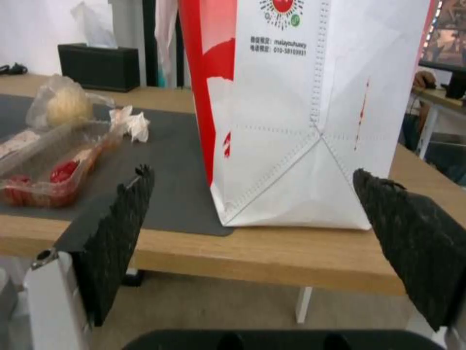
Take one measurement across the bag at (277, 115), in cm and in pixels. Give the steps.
Actual size: about 25.1 cm
Endpoints: (196, 115), (403, 115)
Size in pixels = 403 - 196 = 207 px
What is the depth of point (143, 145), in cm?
46.5
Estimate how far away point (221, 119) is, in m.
0.272
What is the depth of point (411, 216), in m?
0.085
